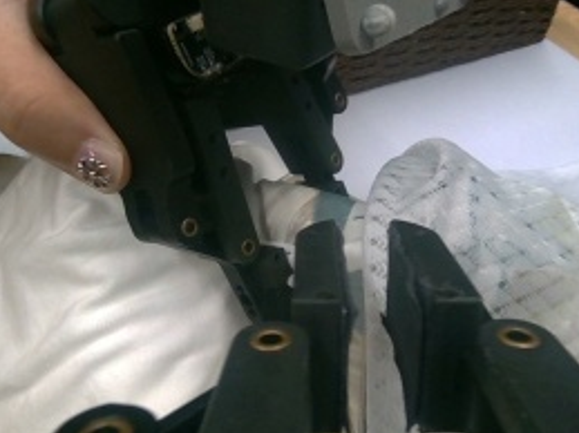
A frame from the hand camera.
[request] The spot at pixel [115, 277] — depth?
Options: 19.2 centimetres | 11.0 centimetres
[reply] 19.2 centimetres
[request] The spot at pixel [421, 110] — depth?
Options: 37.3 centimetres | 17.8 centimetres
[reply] 37.3 centimetres
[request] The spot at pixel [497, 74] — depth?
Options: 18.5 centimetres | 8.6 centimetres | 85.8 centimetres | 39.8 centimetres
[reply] 39.8 centimetres
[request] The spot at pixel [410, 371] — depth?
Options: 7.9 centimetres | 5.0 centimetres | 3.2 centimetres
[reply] 7.9 centimetres
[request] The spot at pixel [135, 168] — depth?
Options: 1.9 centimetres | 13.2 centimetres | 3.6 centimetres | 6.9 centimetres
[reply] 13.2 centimetres
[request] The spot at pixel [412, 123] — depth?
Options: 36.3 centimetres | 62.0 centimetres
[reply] 36.3 centimetres
